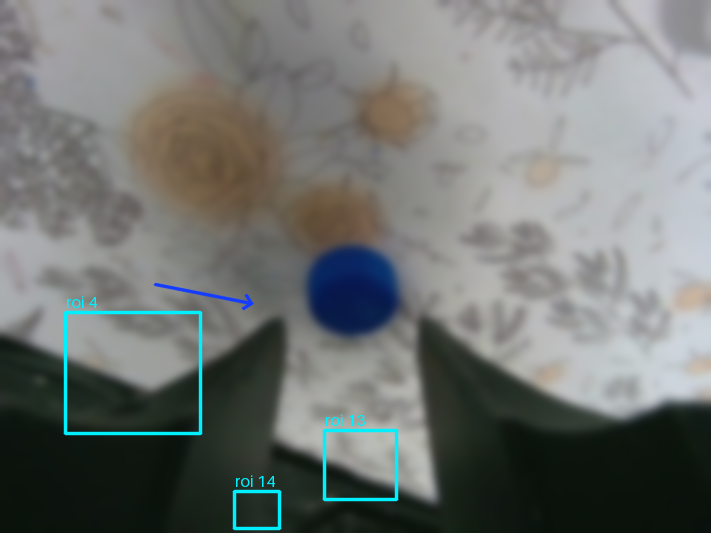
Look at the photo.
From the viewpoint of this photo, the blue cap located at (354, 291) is 14cm away.
